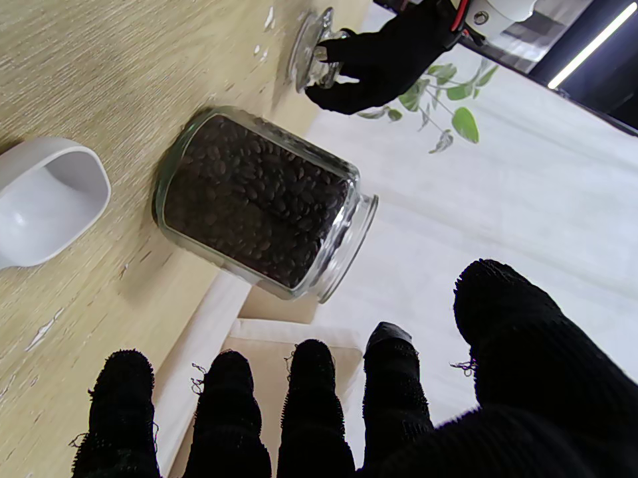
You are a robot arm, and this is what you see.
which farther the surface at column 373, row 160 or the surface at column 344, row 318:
The surface at column 373, row 160
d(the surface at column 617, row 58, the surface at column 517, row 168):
391.6 cm
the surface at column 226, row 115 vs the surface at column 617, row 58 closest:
The surface at column 226, row 115
